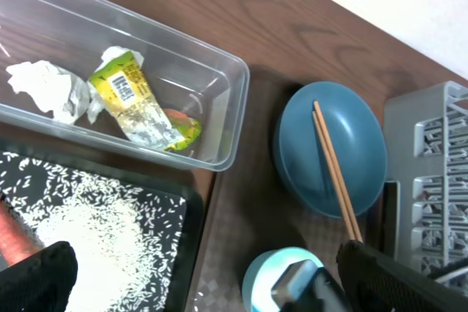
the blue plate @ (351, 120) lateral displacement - Right 24.0 cm.
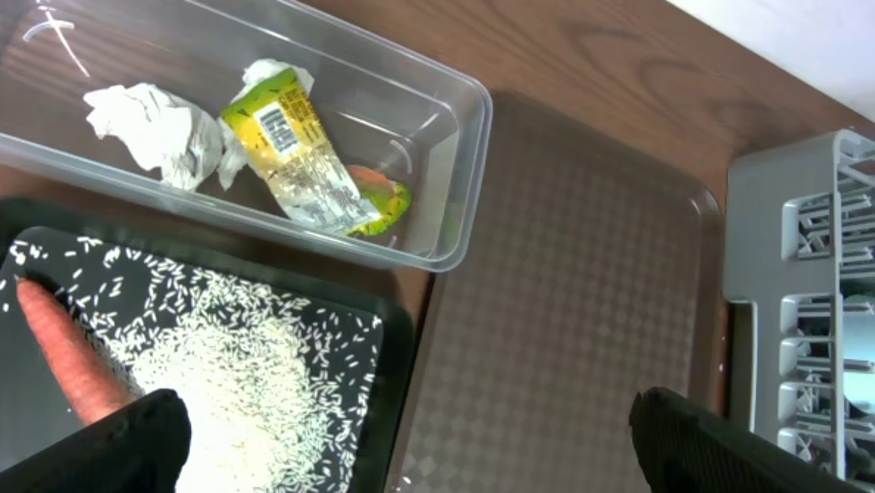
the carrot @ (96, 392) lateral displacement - Left 18.5 cm.
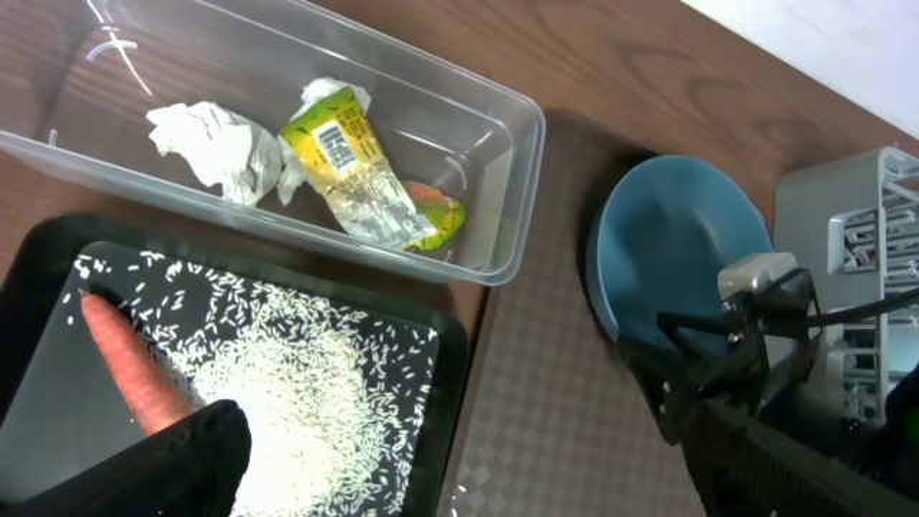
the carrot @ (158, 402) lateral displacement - Left 18.5 cm.
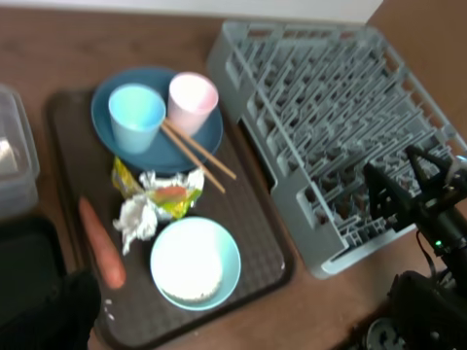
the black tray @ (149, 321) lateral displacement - Left 12.1 cm.
